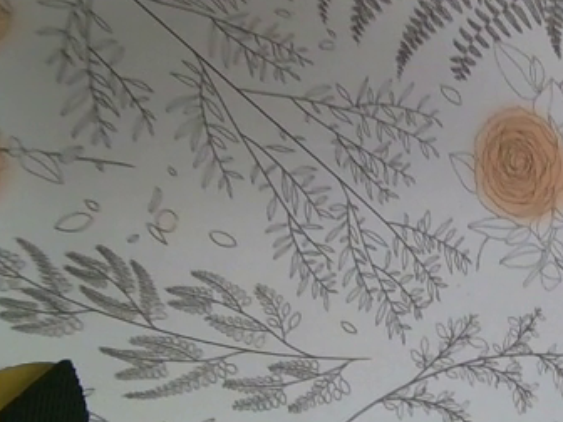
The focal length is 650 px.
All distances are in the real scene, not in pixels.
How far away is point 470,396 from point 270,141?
4.16 inches

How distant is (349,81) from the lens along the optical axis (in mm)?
207

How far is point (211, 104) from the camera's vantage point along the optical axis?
0.196 metres

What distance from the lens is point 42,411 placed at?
94 millimetres

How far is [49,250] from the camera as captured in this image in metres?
0.184

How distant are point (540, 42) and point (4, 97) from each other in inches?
6.92

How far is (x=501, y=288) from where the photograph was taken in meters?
0.218

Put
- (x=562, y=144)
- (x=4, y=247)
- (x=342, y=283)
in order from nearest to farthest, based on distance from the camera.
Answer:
(x=4, y=247) → (x=342, y=283) → (x=562, y=144)

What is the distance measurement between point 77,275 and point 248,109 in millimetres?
65

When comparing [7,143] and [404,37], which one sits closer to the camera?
[7,143]

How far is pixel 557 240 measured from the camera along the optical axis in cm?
22.5

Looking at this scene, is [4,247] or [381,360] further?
[381,360]

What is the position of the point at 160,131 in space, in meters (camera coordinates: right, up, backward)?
(-0.034, 0.023, -0.192)

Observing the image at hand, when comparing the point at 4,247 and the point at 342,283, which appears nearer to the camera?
the point at 4,247

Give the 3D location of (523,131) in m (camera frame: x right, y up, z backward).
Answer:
(0.086, 0.028, -0.223)

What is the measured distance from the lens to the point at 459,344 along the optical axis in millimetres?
213

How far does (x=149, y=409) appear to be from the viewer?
18.9cm

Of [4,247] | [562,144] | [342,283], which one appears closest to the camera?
[4,247]

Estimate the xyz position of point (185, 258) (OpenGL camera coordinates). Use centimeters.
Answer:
(-2.6, -1.3, -19.3)

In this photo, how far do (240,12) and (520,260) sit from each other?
0.125 metres

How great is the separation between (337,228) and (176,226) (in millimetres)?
48

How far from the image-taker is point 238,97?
198 mm

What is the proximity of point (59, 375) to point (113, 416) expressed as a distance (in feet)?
0.314
